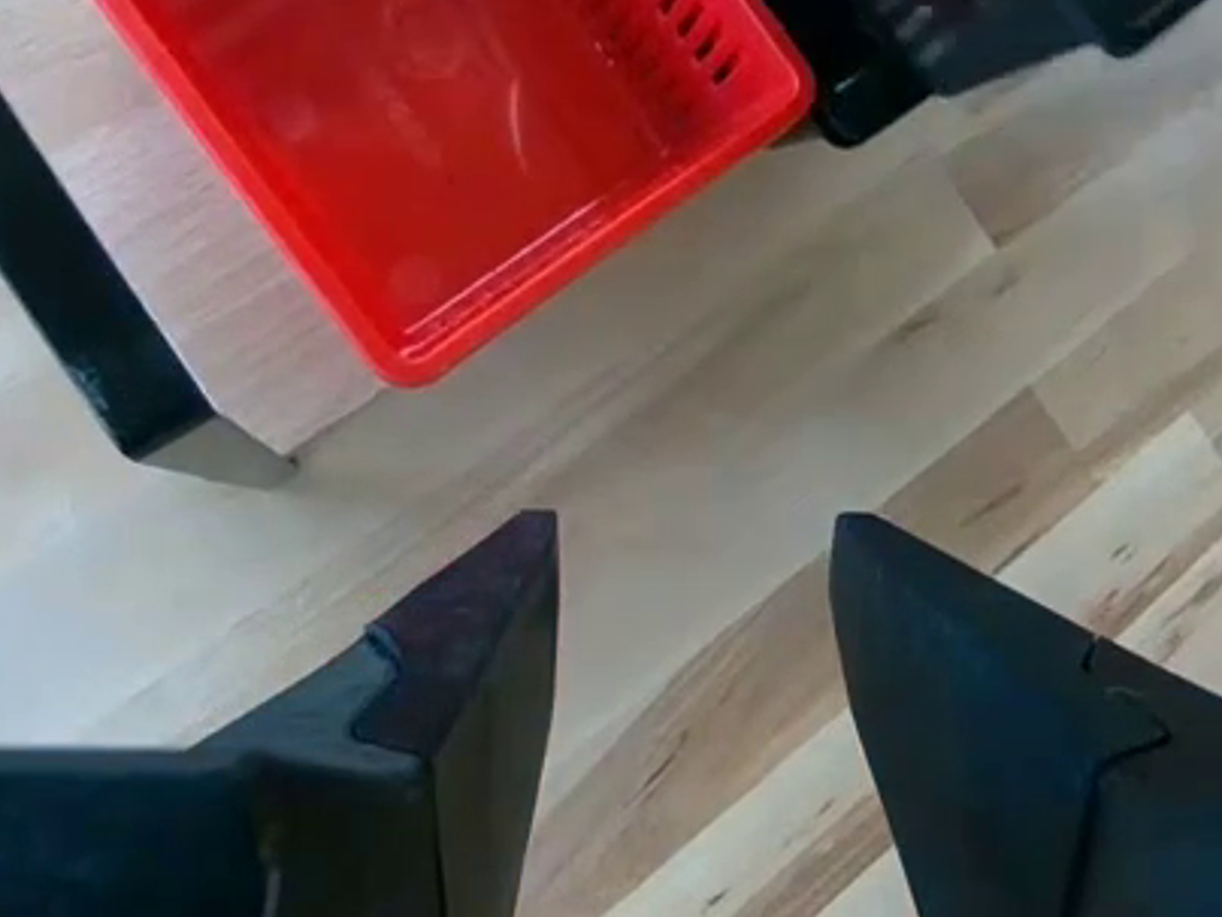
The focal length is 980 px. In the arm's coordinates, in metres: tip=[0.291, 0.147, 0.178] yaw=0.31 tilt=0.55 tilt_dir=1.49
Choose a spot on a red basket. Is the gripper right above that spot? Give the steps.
Red basket: pixel (446, 22)
Where the gripper would land: (518, 552)
Gap right in the image ~ -0.026 m
Gap up in the image ~ 0.147 m
Image right, in the arm's axes = (cos(yaw), sin(yaw)) = (cos(0.31), sin(0.31)) = (0.952, 0.305)
Image up, in the arm's axes = (-sin(yaw), cos(yaw)) = (-0.305, 0.952)
Move = gap right * image right + gap up * image up = -0.026 * (0.952, 0.305) + 0.147 * (-0.305, 0.952) = (-0.070, 0.132) m
Goal = tip + move = (0.291, 0.147) + (-0.070, 0.132) = (0.221, 0.279) m
Length of the move = sqrt((-0.070)**2 + 0.132**2) = 0.149 m
Lined up (within 0.02 m)? 0.149 >= 0.02, so no
